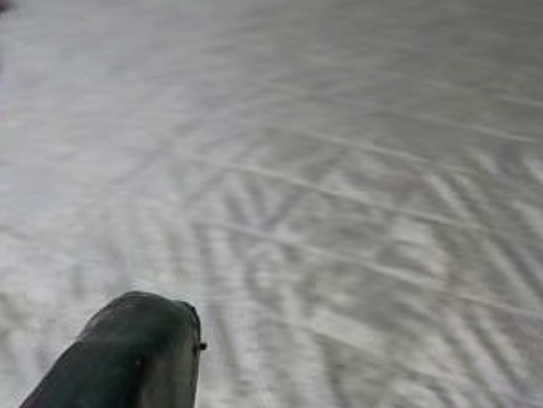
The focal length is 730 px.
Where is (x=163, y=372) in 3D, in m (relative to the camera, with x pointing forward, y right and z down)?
(0.082, -0.012, 0.019)

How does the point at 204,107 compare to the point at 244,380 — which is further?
the point at 204,107

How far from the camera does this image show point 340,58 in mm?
995

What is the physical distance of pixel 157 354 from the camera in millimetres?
81

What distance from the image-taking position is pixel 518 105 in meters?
0.877

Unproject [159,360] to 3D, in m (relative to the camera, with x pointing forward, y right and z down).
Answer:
(0.081, -0.012, 0.017)

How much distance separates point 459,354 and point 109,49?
2.284ft

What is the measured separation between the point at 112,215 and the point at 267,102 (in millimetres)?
264

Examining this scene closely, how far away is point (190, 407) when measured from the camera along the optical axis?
101 mm

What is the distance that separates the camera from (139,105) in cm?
91.7

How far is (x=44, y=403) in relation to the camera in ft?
0.229

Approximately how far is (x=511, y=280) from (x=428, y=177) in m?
0.170

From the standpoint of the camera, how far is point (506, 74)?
939 mm

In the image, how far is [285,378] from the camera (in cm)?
54.9

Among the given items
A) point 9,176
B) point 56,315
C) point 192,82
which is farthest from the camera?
point 192,82

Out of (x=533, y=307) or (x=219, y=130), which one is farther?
(x=219, y=130)

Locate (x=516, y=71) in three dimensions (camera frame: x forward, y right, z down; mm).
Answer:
(947, 315, -169)

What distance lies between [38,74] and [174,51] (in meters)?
0.179

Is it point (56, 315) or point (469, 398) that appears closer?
point (469, 398)

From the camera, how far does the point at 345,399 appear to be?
529mm

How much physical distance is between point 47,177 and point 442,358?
462 mm

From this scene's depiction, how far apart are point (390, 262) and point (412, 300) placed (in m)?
0.053

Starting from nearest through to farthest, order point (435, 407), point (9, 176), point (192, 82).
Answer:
point (435, 407)
point (9, 176)
point (192, 82)
